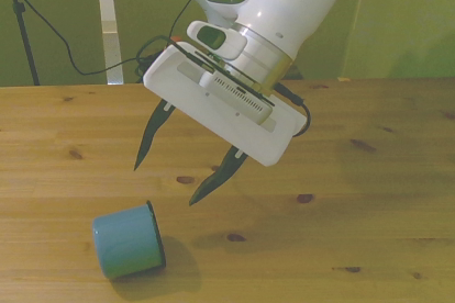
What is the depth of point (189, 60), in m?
0.527
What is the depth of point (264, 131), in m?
0.534
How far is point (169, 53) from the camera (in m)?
0.518
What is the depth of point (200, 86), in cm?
52.9
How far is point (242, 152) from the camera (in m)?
0.546
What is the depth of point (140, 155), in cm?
55.4
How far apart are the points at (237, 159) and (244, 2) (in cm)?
19.3
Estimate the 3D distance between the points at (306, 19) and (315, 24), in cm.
2.0
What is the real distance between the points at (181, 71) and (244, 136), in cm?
11.1
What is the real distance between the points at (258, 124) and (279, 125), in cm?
2.5
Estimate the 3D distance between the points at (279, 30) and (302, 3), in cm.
3.7
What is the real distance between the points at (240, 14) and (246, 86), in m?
0.089
